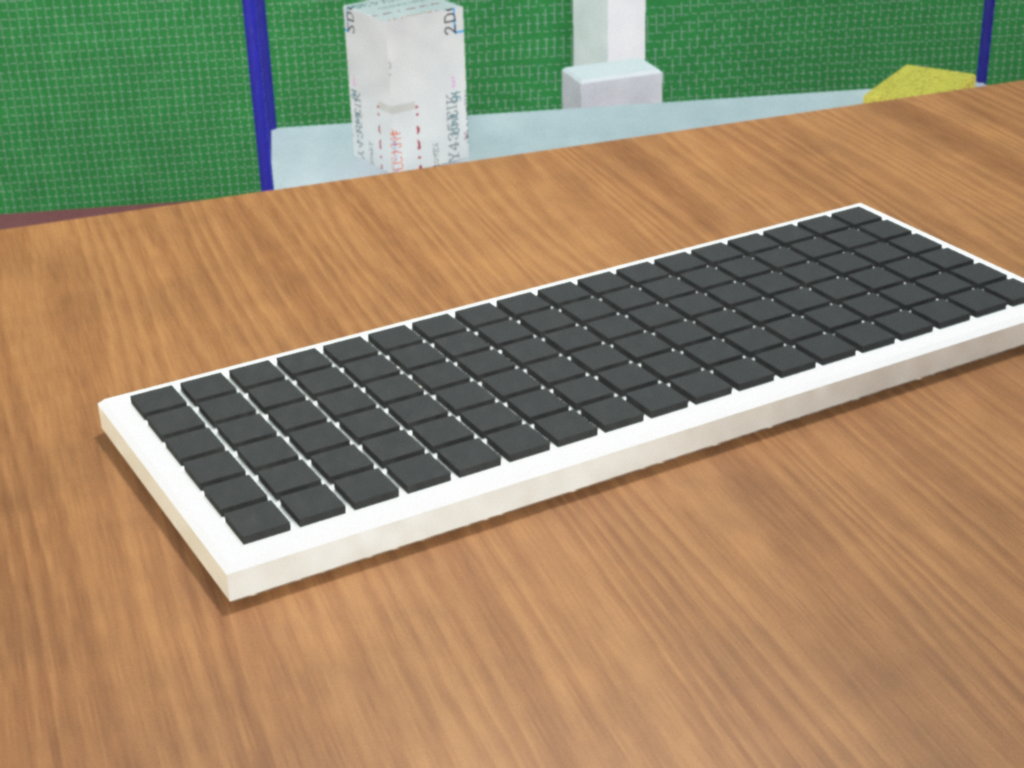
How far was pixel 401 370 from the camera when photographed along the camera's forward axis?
0.618m

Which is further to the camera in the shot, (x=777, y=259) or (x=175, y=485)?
(x=777, y=259)

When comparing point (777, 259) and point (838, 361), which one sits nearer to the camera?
point (838, 361)

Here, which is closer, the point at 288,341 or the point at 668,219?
the point at 288,341

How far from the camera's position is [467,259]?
2.444 ft

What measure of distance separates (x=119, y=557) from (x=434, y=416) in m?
0.118

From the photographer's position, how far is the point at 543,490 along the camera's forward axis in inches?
21.83

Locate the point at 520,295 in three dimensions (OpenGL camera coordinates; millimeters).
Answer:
(3, 36, -668)

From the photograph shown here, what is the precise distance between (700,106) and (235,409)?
98.9 cm

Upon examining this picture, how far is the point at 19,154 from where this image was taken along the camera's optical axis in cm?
272.3

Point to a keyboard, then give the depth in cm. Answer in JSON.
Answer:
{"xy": [549, 390], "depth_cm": 60.0}

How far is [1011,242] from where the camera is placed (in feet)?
2.447

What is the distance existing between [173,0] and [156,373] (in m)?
2.118

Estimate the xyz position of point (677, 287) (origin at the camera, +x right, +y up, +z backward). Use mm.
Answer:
(67, 39, -670)

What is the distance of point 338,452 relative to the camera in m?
0.558

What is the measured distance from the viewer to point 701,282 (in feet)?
2.212

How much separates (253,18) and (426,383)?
2.180ft

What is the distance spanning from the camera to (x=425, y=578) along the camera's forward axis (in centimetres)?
52.0
